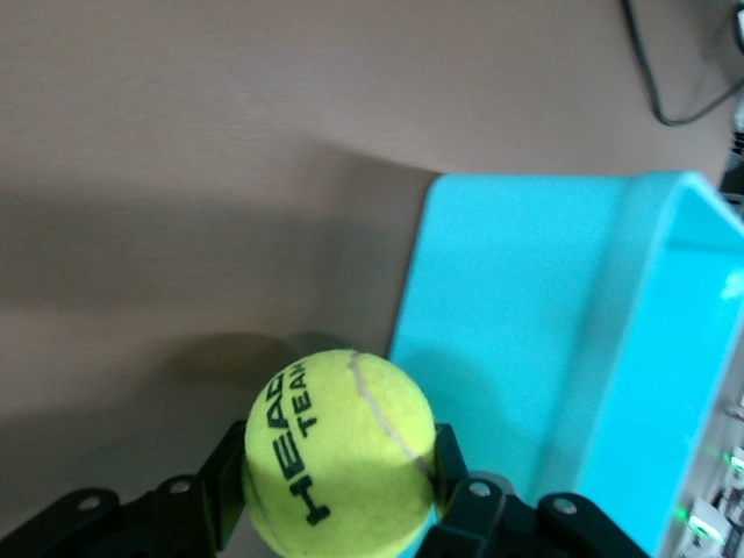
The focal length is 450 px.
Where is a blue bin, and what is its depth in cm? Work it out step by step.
Position in the image: (570, 320)
Edges: (509, 477), (614, 176)
Size in the image = sqrt((614 - 509)^2 + (477 - 176)^2) = 319 px
Physical size: about 11.7 cm
Distance = focal length * physical size / size in the image = 450 * 11.7 / 319 = 16.5 cm
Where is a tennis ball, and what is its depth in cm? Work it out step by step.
Position in the image: (340, 464)
Edges: (245, 453), (433, 453)
Size in the image = 433 - 245 = 188 px
Physical size: about 5.4 cm
Distance = focal length * physical size / size in the image = 450 * 5.4 / 188 = 12.9 cm
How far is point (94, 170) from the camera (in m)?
0.120
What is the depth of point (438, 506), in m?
0.127
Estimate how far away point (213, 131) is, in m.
0.138
